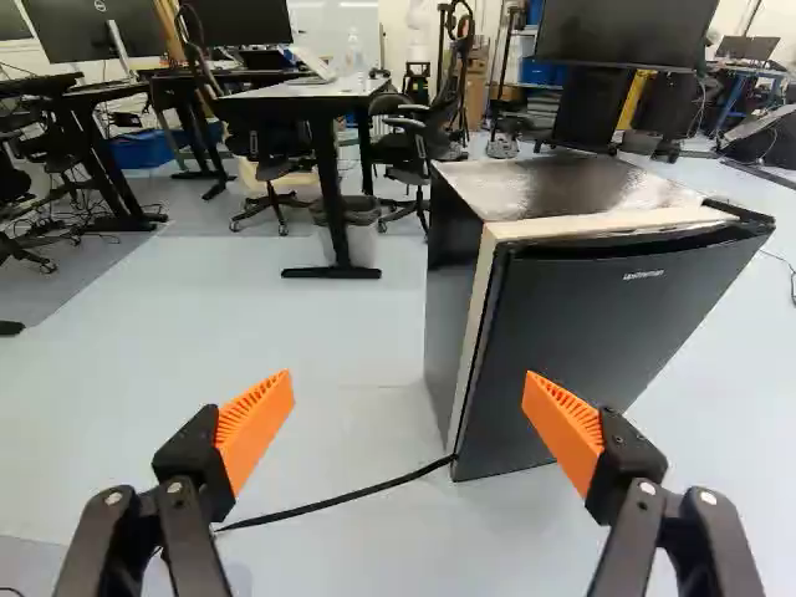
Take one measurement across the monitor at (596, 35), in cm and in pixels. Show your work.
Physical size: about 159.8 cm
Endpoints: (537, 35), (705, 35)
Apparent size = 705 - 537 = 168 px
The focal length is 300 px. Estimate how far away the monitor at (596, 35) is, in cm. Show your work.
Distance = focal length * physical size / apparent size = 300 * 159.8 / 168 = 285.4 cm
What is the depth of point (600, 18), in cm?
293.7
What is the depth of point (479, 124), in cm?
481.5
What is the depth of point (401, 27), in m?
4.145
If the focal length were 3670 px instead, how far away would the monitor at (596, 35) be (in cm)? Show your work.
Distance = focal length * physical size / apparent size = 3670 * 159.8 / 168 = 3490.9 cm
